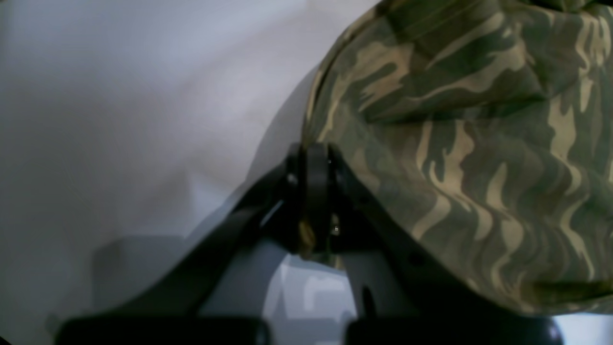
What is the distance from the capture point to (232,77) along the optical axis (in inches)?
6.36

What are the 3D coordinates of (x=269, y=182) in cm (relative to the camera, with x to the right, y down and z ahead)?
(-1.5, 0.2, 9.0)

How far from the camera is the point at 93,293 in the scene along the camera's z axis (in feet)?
0.469

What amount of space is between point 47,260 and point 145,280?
0.058m

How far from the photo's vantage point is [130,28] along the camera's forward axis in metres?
0.165

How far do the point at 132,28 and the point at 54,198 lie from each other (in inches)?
4.50

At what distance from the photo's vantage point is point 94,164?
153mm

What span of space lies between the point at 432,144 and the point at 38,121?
237 mm

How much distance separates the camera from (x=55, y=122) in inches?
6.12

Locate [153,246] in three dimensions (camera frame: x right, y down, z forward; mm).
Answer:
(-90, 40, 147)

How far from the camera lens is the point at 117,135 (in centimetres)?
15.5

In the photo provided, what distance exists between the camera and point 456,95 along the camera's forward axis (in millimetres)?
146

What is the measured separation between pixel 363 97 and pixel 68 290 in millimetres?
196

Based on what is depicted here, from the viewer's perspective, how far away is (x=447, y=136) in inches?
5.96

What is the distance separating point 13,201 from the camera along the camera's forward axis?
0.148 meters

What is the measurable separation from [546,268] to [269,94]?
19.1 centimetres

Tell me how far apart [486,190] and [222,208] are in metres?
0.153

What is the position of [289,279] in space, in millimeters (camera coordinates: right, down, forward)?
(-12, 57, 143)
